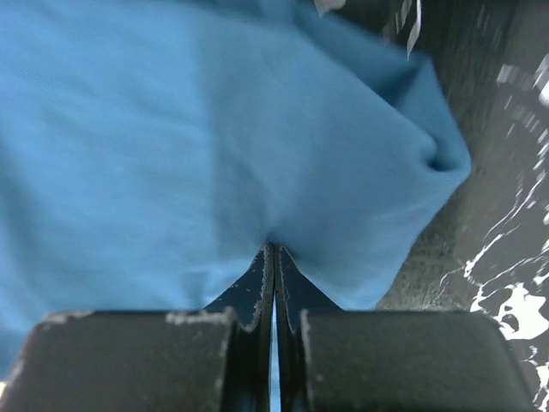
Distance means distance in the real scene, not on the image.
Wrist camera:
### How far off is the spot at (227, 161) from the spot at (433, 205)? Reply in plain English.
Straight-line distance, the spot at (433, 205) to the spot at (227, 161): 8.9 centimeters.

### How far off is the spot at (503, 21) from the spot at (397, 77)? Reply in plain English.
Straight-line distance, the spot at (397, 77) to the spot at (503, 21): 4.2 centimeters.

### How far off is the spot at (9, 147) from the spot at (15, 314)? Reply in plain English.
Straight-line distance, the spot at (15, 314) to the spot at (9, 147): 9.8 centimeters.

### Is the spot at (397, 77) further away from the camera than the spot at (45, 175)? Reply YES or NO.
NO

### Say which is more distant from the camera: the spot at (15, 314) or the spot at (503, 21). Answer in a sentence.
Comparing how far the spot at (15, 314) and the spot at (503, 21) are from the camera, the farther is the spot at (15, 314).

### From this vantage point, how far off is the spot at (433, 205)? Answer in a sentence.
Looking through the camera, the spot at (433, 205) is about 14.2 centimeters away.

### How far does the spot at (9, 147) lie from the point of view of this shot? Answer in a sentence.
The estimated depth of the spot at (9, 147) from the camera is 14.1 centimeters.

